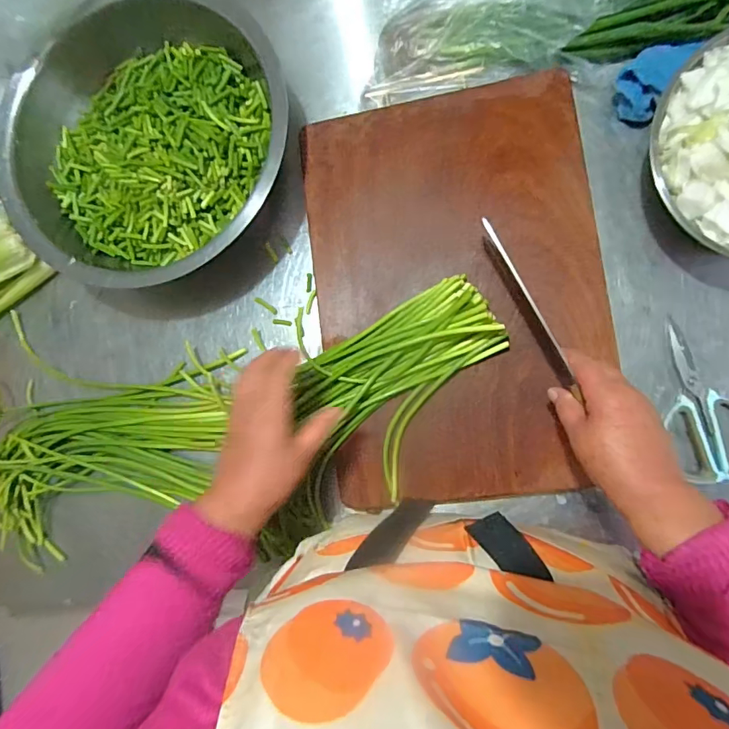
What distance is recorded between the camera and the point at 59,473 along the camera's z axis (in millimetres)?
626

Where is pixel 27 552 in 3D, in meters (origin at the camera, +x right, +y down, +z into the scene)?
(-0.455, 0.254, 0.634)

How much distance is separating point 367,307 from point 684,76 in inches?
15.73

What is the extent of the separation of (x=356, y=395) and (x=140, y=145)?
0.404m

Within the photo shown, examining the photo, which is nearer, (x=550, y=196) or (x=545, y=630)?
(x=545, y=630)

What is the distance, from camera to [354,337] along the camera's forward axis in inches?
21.66

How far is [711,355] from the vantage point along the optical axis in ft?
1.719

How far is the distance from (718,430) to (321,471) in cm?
44.2

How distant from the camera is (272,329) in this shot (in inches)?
24.17

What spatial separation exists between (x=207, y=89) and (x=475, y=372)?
0.475 meters

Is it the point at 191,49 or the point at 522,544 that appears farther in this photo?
the point at 191,49

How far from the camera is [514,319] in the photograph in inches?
20.88

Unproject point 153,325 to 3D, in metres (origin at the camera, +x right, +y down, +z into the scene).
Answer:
(-0.281, -0.052, 0.626)

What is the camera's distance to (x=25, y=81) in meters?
0.571

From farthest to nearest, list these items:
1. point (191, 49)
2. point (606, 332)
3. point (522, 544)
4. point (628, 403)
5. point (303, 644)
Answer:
point (191, 49)
point (606, 332)
point (628, 403)
point (522, 544)
point (303, 644)

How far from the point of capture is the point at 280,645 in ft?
0.776

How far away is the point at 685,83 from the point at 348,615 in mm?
580

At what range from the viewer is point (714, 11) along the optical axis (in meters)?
0.523

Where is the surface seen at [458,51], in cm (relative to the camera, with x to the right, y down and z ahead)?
(11.2, -37.1, 55.7)

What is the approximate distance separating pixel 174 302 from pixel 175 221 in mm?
104

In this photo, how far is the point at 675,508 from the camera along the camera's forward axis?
0.356m

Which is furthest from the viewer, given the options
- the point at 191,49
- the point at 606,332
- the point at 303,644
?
the point at 191,49
